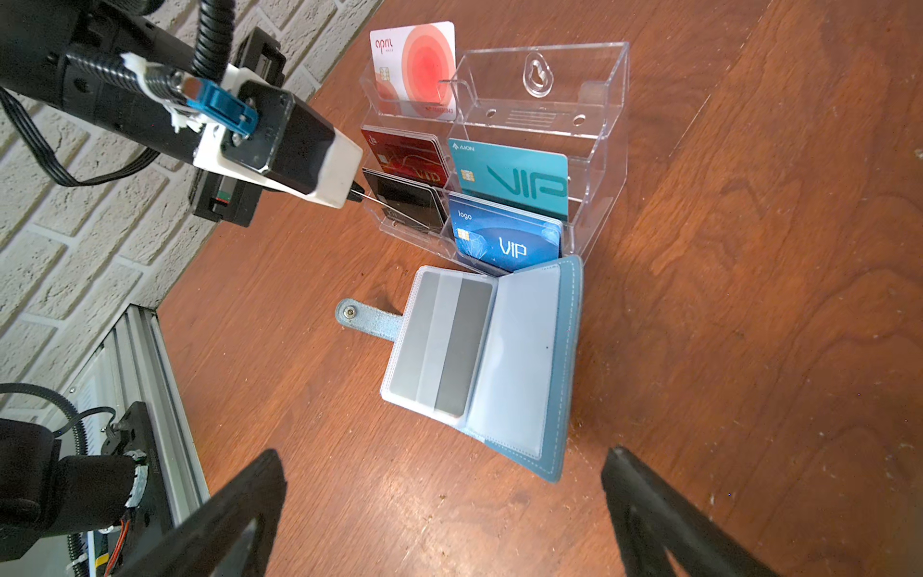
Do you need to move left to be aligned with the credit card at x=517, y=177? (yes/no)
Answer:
no
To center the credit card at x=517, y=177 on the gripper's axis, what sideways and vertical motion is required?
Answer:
right 5.0 cm, up 5.0 cm
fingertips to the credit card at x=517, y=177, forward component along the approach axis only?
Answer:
15.3 cm
